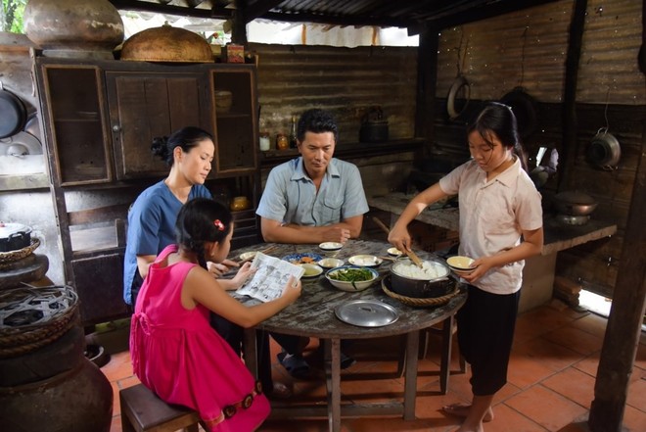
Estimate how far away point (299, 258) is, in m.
3.283
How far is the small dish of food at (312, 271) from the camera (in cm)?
303.9
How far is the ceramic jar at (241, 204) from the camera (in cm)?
518.4
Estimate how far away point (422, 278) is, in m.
2.596
